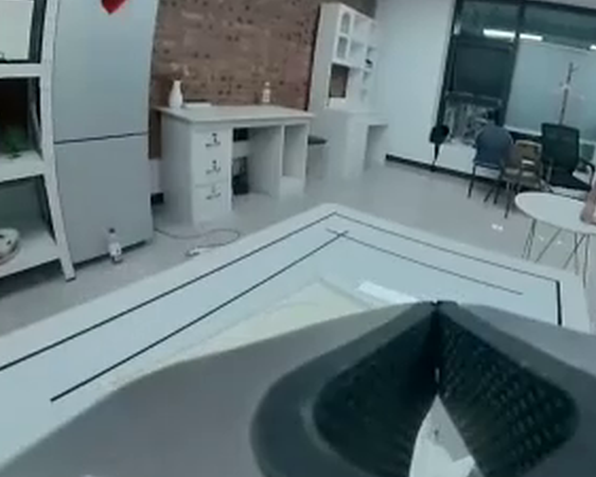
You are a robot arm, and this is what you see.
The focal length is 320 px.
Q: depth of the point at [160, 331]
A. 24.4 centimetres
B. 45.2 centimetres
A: B
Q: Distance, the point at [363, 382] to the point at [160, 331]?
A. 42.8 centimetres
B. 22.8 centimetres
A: A
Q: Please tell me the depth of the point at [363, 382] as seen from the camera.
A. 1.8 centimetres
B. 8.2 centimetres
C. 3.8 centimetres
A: B
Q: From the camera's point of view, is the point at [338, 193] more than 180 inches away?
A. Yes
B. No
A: B
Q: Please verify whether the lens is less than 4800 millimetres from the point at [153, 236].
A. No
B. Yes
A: B
